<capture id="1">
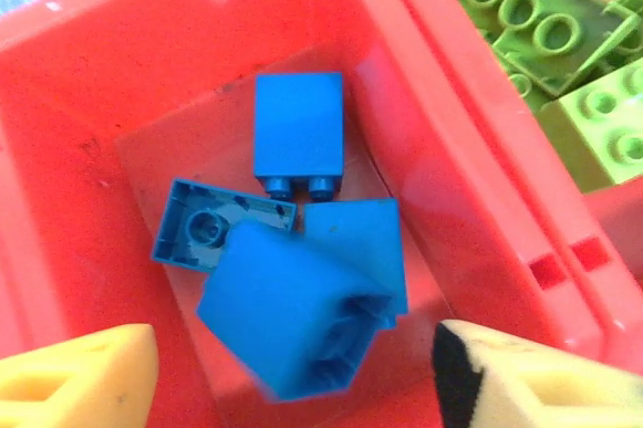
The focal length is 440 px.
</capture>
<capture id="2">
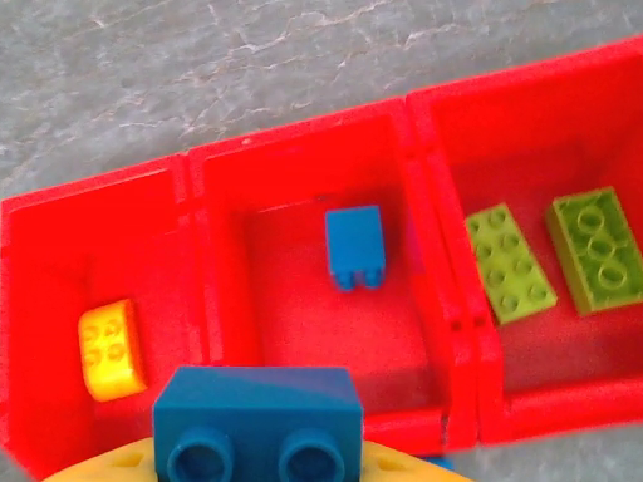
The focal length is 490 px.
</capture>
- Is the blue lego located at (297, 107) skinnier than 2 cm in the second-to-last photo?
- No.
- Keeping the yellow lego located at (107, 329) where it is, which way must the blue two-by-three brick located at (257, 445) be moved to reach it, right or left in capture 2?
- Left.
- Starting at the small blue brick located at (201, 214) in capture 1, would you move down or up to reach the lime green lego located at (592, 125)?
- Up.
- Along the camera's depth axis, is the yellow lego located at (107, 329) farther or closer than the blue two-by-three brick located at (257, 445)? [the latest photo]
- Farther.
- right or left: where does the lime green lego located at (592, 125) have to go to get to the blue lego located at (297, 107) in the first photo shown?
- Left.
